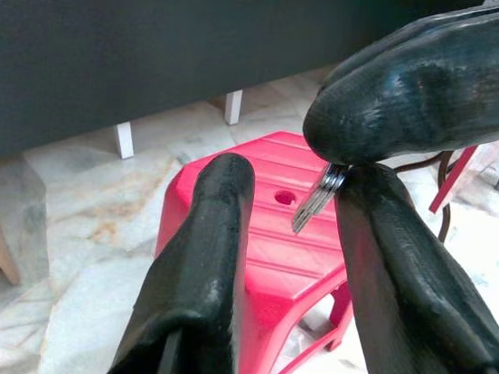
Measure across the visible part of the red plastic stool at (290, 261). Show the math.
Real size ≈ 43.9 cm
Edges: (285, 132), (295, 367)
Size in the image = √((295 - 285)² + (367 - 132)²) = 235 px
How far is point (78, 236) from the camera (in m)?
0.913
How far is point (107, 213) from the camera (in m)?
0.974
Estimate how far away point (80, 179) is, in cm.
103.4
